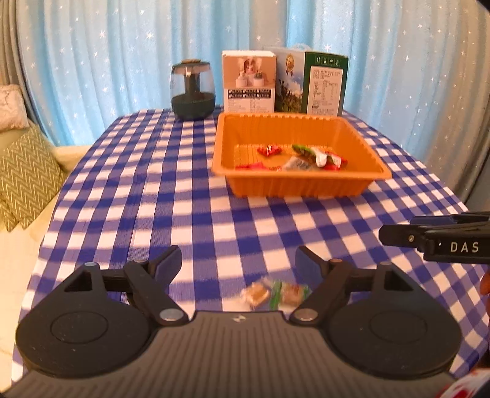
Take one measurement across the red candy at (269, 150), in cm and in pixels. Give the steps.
Physical size ≈ 4.2 cm
Edge pixels: (259, 153), (280, 148)
Size in pixels = √((280 - 259)² + (153 - 148)²) = 22 px
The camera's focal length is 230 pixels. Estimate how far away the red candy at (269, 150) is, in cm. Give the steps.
Depth = focal length · physical size / size in pixels = 230 · 4.2 / 22 = 43.9 cm
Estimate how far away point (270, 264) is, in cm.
25.7
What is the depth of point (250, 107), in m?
0.566
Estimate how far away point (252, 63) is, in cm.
49.5
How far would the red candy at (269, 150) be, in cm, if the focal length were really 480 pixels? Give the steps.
Depth = focal length · physical size / size in pixels = 480 · 4.2 / 22 = 91.6 cm
